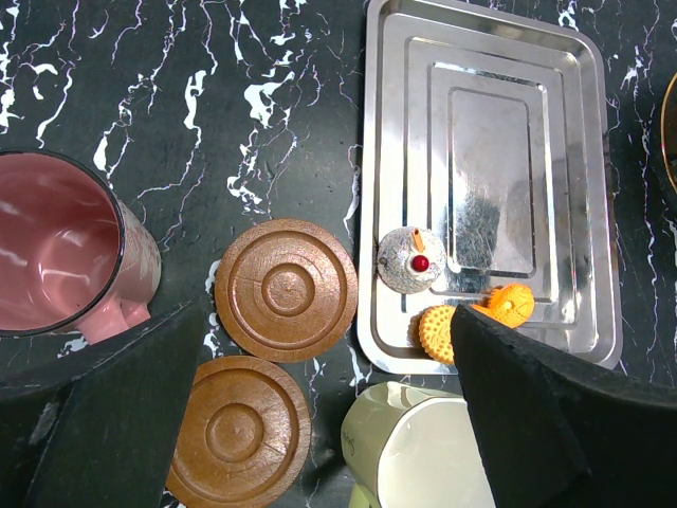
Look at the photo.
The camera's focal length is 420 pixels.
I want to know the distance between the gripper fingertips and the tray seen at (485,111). 32.8 centimeters
